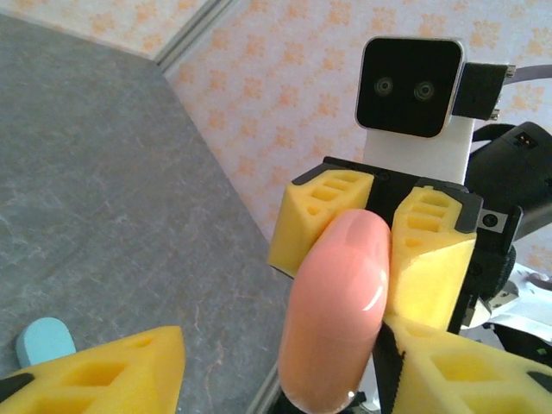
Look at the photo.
Of the point at (203, 37) and the point at (486, 84), which lies nearer to the camera? Reply in plain English. Answer: The point at (486, 84) is closer.
Camera-to-point at (431, 222) range? Round it. Reply in plain English. Answer: Depth: 11 centimetres.
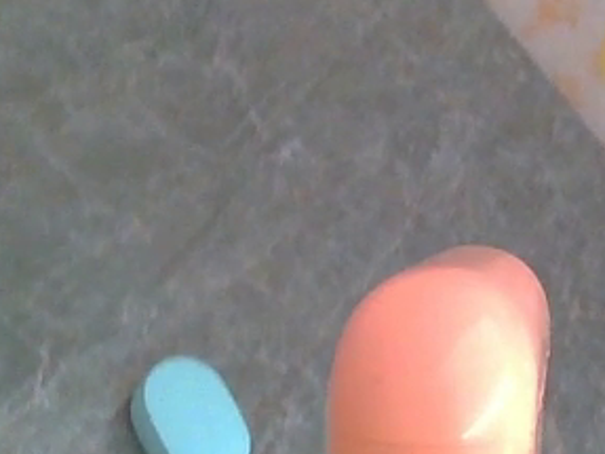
Of the point at (184, 20) and the point at (397, 288), which lies nearer to the camera? Reply in plain English. Answer: The point at (397, 288) is closer.
Camera-to-point at (566, 357) range? Round it. Reply in plain English. Answer: Depth: 55 centimetres.
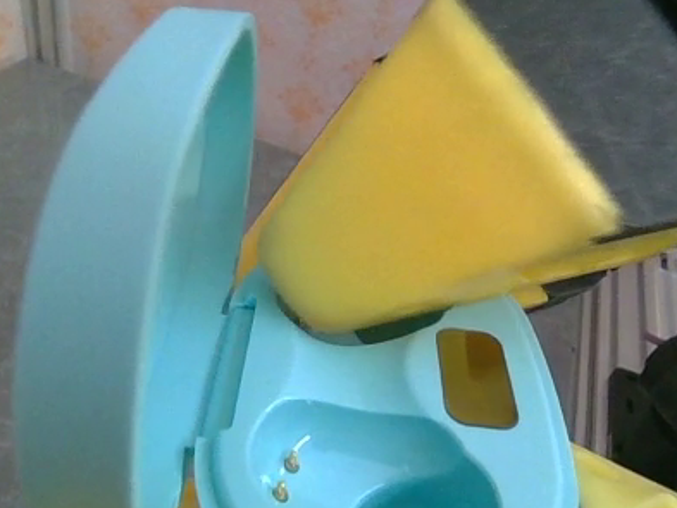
Camera-to-point at (522, 264) range? Round it. Reply in plain English. Answer: Depth: 7 centimetres.
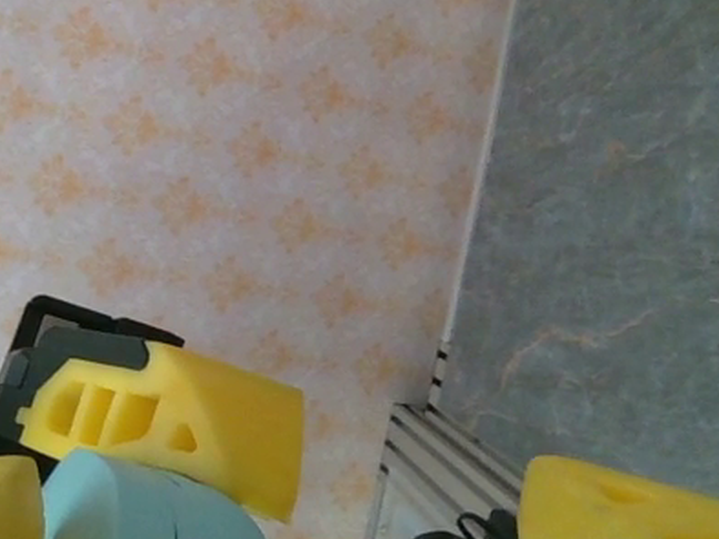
Camera-to-point at (415, 322) range? Round it. Reply in plain English. Answer: Depth: 83 centimetres.
